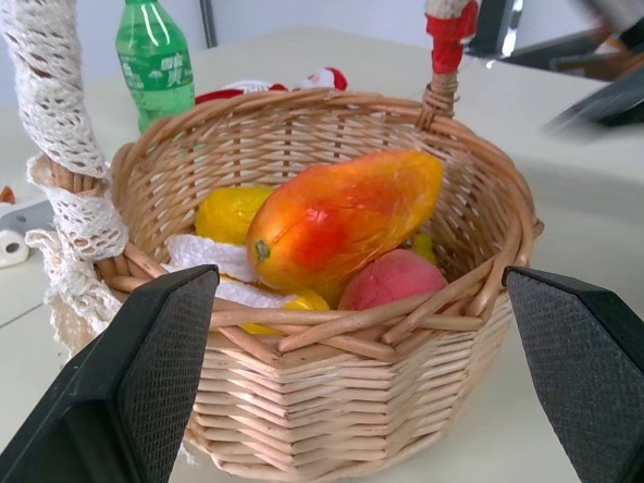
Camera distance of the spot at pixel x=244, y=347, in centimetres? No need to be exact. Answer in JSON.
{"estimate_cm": 13}
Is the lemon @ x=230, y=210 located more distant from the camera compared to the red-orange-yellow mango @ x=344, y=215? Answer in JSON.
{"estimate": true}
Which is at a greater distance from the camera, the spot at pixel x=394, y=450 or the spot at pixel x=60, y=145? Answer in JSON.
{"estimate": "spot at pixel x=394, y=450"}
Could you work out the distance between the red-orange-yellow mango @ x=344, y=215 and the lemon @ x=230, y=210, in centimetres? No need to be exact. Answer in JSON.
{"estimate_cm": 10}
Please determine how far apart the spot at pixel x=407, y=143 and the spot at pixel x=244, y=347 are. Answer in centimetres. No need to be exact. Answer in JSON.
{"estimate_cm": 18}
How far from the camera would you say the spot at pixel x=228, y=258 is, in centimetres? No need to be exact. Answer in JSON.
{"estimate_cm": 20}
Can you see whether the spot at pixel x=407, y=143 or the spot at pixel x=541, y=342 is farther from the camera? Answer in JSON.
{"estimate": "spot at pixel x=407, y=143"}
